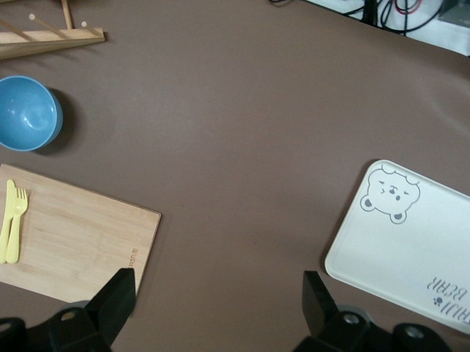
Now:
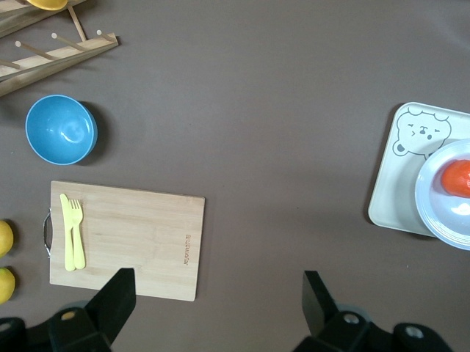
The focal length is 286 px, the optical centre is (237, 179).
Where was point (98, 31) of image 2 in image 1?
[83, 23]
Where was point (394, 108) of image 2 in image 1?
[369, 163]
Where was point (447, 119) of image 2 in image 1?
[417, 184]
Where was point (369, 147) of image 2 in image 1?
[337, 195]
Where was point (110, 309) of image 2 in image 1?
on the gripper
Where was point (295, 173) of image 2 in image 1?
[258, 207]
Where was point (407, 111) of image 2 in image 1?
[381, 168]
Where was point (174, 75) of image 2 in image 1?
[155, 83]
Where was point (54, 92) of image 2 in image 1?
[25, 73]
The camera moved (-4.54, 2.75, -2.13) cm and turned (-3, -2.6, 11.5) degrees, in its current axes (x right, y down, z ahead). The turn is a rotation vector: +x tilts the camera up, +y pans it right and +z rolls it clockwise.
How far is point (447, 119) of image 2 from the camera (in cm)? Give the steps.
In image 1: (417, 184)
Lens distortion: small
With the camera's turn undone = (417, 184) rotated by (3, 2.6, -11.5) degrees = (432, 130)
Shift in x = 432 - 447 = -15 px
Pixels from centre = 432 - 237 = 195 px
Depth = (focal length · move right - pixels from centre · move ahead) / shift = (286 · (-4.54) - 195 · (-2.13)) / (-15) = (-1298.44 - (-415.35)) / (-15) = -883.09 / (-15) = 58.9 cm
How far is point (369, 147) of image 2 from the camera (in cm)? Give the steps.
In image 1: (337, 195)
Lens distortion: small
With the camera's turn undone = (337, 195) rotated by (3, 2.6, -11.5) degrees = (351, 158)
Shift in x = 351 - 369 = -18 px
Pixels from centre = 351 - 237 = 114 px
Depth = (focal length · move right - pixels from centre · move ahead) / shift = (286 · (-4.54) - 114 · (-2.13)) / (-18) = (-1298.44 - (-242.82)) / (-18) = -1055.62 / (-18) = 58.6 cm
